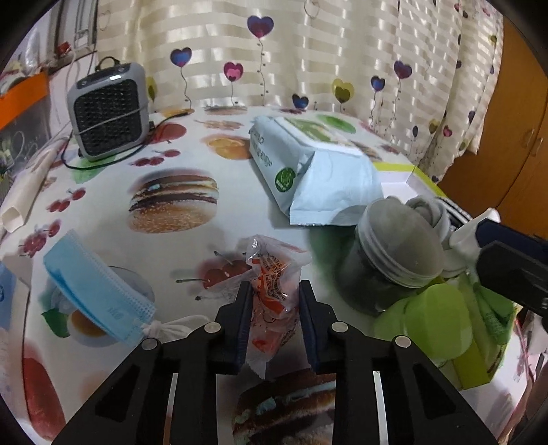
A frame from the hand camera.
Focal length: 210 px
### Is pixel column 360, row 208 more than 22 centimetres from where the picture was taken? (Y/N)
N

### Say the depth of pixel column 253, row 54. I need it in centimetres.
35.8 centimetres

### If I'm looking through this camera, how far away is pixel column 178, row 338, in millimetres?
111 millimetres

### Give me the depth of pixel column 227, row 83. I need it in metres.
0.376 metres

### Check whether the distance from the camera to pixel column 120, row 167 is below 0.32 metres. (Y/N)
Y

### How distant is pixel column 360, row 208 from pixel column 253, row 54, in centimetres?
45.5 centimetres

